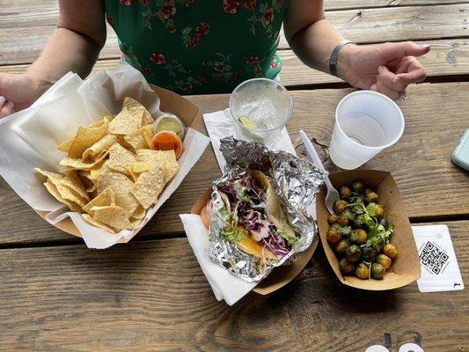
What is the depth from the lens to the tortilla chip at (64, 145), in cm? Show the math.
Opposite edges: (70, 138), (64, 152)
Actual span across the line of sight ≈ 3.4 cm
Span in the image = √((70 − 64)² + (152 − 138)²) = 15 px
Focal length ≈ 380 px
Depth = focal length × actual span / span in the image = 380 × 3.4 / 15 = 86.1 cm
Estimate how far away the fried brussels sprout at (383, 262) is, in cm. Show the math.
Opposite edges: (377, 256), (390, 265)
Actual span across the line of sight ≈ 3.2 cm
Span in the image = √((390 − 377)² + (265 − 256)²) = 16 px
Depth = focal length × actual span / span in the image = 380 × 3.2 / 16 = 76.0 cm
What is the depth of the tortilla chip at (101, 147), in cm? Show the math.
Opposite edges: (83, 161), (115, 135)
Actual span across the line of sight ≈ 8.9 cm
Span in the image = √((115 − 83)² + (161 − 135)²) = 41 px
Depth = focal length × actual span / span in the image = 380 × 8.9 / 41 = 82.5 cm
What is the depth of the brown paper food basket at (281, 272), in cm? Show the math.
Opposite edges: (190, 210), (309, 261)
Actual span across the line of sight ≈ 25.3 cm
Span in the image = √((309 − 190)² + (261 − 210)²) = 129 px
Depth = focal length × actual span / span in the image = 380 × 25.3 / 129 = 74.5 cm
